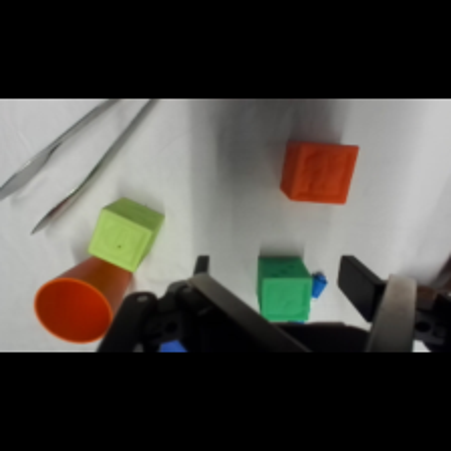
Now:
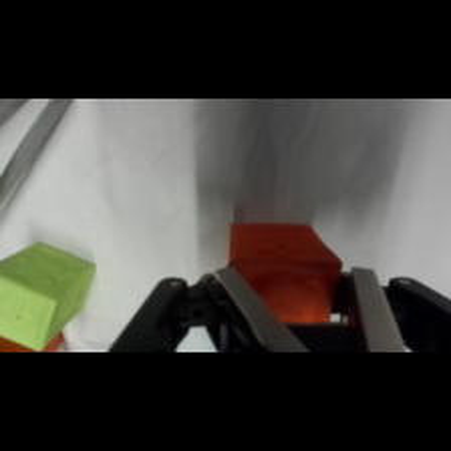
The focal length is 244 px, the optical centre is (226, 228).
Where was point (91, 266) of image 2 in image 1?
[162, 216]
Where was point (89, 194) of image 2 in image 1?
[167, 159]
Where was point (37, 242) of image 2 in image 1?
[122, 197]
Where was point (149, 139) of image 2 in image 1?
[216, 119]
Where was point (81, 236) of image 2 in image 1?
[157, 192]
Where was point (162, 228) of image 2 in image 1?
[218, 185]
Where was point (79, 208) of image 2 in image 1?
[158, 170]
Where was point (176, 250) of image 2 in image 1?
[227, 202]
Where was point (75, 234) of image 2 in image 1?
[152, 191]
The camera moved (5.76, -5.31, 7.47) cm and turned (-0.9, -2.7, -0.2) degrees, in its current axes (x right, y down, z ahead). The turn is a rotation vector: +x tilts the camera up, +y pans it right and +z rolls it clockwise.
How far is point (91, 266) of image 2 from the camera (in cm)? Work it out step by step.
Match in image 1: (162, 216)
Lens distortion: small
With the camera's turn undone = (162, 216) rotated by (0.9, 2.7, 0.2) degrees = (174, 212)
Parallax in x = 174 - 91 = 83 px
Pixels from centre = 174 - 226 = -52 px
Depth = (focal length · move right - pixels from centre · move ahead) / parallax = (244 · 5.76 - (-52) · 7.47) / 83 = (1405.44 - (-388.44)) / 83 = 1793.88 / 83 = 21.6 cm
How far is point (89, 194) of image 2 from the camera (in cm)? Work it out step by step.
Match in image 1: (167, 159)
Lens distortion: small
With the camera's turn undone = (167, 159) rotated by (0.9, 2.7, 0.2) degrees = (179, 155)
Parallax in x = 179 - 89 = 90 px
Pixels from centre = 179 - 226 = -47 px
Depth = (focal length · move right - pixels from centre · move ahead) / parallax = (244 · 5.76 - (-47) · 7.47) / 90 = (1405.44 - (-351.09)) / 90 = 1756.53 / 90 = 19.5 cm
